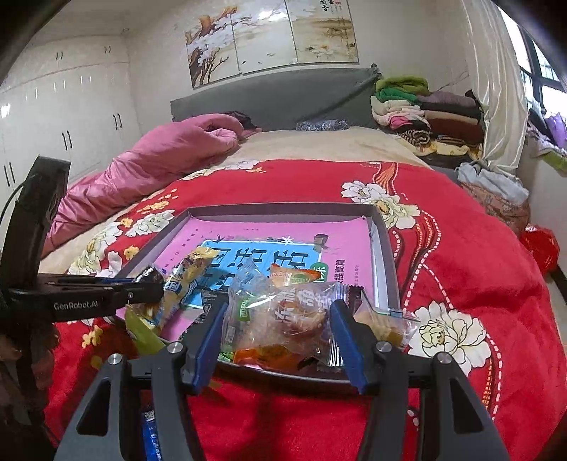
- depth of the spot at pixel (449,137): 41.8 inches
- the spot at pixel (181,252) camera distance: 11.4 inches
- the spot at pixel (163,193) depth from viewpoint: 21.0 inches
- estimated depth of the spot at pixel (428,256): 7.5 inches
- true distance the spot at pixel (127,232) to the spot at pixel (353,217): 15.8 inches
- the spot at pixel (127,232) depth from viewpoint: 13.7 inches
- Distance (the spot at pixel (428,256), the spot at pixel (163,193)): 24.2 inches
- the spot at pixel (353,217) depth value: 10.8 inches
